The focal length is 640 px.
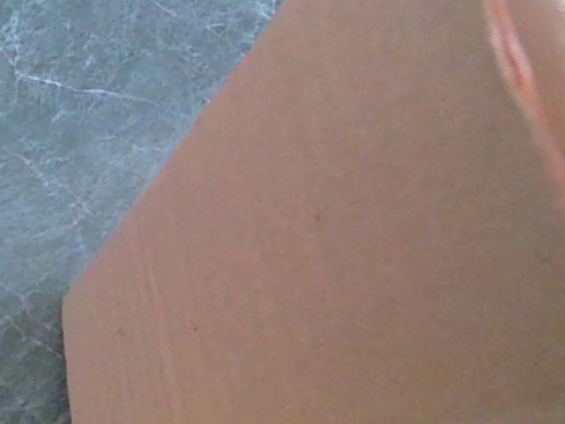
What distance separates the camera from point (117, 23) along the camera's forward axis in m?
0.15

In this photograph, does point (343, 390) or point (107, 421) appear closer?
point (343, 390)

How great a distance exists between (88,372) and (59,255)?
30 millimetres

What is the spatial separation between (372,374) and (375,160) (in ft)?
0.06

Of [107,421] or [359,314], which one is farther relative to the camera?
[107,421]

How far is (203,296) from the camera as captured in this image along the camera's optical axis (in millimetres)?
71

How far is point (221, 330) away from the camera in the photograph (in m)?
0.07

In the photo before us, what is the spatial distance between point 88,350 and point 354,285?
0.07 m

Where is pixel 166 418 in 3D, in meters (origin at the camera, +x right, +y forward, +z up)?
(-0.015, 0.078, -0.026)

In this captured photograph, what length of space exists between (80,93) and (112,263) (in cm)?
5.5

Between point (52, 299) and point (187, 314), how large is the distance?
0.06m

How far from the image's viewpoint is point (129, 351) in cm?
8.7

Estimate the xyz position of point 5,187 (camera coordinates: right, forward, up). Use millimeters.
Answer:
(-54, 120, 5)

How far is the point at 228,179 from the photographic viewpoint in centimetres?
6.7

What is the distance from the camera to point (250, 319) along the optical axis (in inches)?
2.51

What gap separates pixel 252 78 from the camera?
64 millimetres

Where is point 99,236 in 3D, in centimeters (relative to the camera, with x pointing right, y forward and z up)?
(-3.8, 12.9, -0.5)

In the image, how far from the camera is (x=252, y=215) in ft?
0.21

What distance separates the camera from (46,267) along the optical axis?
12.0 cm

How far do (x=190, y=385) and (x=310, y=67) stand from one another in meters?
0.04
